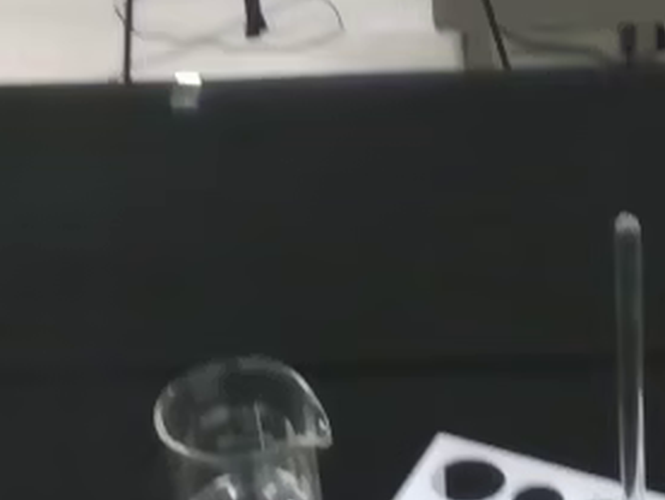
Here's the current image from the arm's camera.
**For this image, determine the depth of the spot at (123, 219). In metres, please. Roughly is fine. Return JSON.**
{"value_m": 0.94}

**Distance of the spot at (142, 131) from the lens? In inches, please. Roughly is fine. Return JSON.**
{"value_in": 41}

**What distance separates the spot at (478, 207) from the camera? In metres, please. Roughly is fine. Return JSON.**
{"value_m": 0.92}

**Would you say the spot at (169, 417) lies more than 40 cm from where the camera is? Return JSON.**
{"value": true}

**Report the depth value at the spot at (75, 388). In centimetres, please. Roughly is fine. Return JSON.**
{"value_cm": 81}

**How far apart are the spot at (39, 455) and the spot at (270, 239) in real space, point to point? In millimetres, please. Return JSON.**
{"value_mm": 219}

